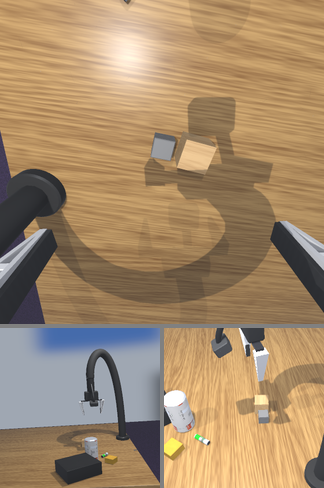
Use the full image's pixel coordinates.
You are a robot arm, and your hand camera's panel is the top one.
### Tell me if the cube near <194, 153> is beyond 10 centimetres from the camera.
Yes

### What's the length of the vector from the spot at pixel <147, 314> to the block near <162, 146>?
50.9 centimetres

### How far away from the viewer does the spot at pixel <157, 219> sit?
34.9 centimetres

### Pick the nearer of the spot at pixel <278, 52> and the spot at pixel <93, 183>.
The spot at pixel <278, 52>

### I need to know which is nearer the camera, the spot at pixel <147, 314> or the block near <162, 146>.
The block near <162, 146>

